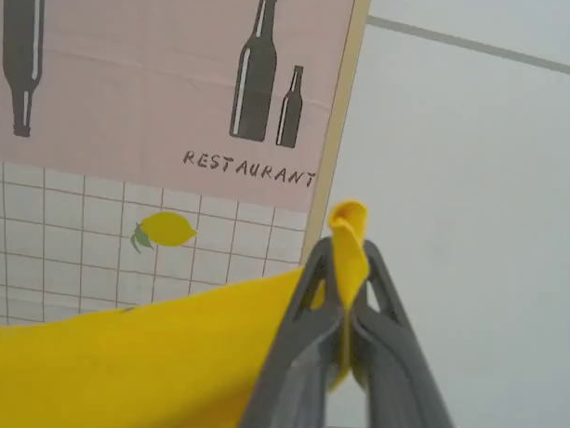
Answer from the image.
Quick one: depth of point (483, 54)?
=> ~0.703 metres
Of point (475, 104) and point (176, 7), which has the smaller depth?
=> Point (176, 7)
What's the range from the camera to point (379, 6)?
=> ~0.668 metres
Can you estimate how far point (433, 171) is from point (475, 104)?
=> ~0.130 metres
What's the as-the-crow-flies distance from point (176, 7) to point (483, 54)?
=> ~0.472 metres
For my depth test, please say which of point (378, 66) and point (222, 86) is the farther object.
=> Point (378, 66)
